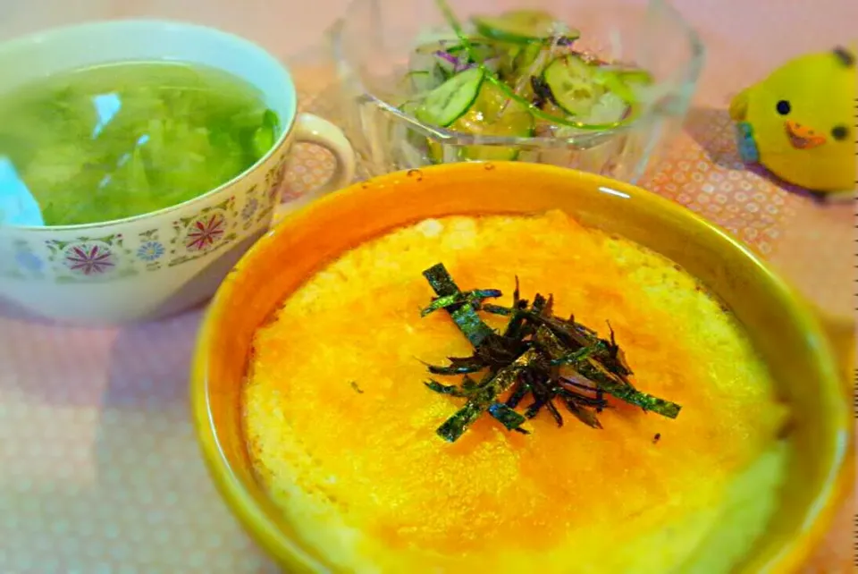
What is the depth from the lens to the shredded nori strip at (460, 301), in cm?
34.6
